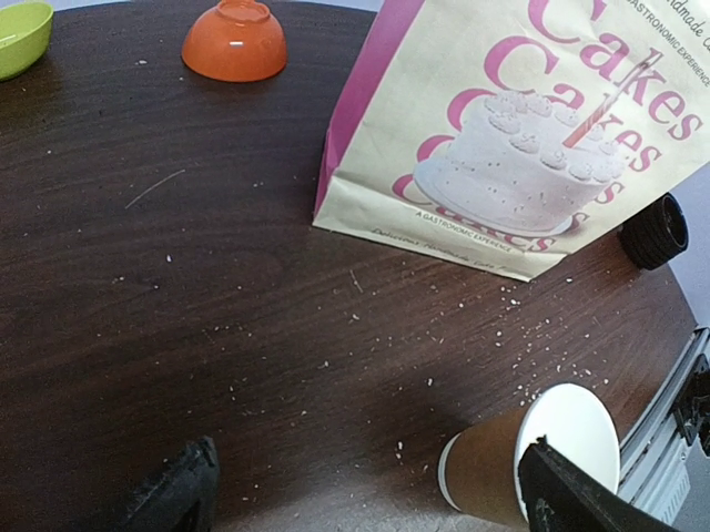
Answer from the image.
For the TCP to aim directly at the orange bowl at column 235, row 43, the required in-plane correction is 129 mm left and 165 mm up.
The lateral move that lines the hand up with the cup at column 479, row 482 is 60 mm right.
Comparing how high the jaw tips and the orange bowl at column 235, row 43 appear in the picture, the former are lower.
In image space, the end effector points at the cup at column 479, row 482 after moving down.
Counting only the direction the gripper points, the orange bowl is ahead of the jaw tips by 294 mm.
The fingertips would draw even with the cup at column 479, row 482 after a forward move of 50 mm.
